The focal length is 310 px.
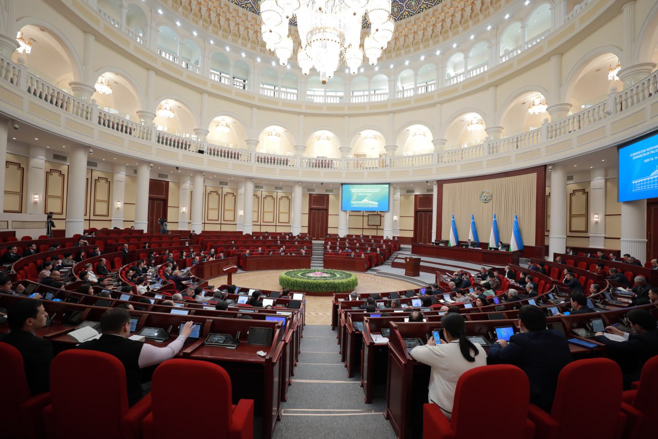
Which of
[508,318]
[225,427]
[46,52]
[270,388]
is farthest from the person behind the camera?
[46,52]

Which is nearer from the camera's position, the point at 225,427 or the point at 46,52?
the point at 225,427

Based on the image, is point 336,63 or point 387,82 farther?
point 387,82

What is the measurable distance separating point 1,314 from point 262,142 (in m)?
18.8

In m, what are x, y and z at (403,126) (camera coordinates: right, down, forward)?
(4.25, -5.26, 17.70)

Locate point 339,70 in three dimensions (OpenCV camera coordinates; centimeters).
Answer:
(63, -898, 1877)

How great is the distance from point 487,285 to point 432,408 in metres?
5.61

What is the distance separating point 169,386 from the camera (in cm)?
166

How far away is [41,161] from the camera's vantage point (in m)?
11.6

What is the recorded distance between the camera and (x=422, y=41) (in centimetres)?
1688

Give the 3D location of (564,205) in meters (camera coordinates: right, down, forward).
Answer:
(8.16, -0.48, 10.82)

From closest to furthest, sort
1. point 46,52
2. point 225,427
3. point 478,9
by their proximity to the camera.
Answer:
1. point 225,427
2. point 46,52
3. point 478,9

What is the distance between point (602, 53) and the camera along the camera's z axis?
9.61 m

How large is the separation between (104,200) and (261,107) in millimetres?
9324

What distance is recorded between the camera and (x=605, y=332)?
10.8 ft

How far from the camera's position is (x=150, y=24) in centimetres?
1391

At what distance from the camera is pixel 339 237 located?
701 inches

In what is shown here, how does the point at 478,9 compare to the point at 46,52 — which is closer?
the point at 46,52

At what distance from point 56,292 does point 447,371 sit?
4.90 meters

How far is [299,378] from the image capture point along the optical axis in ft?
12.8

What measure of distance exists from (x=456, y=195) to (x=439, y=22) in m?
8.95

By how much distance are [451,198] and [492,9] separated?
855 centimetres

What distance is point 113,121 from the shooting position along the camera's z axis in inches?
467
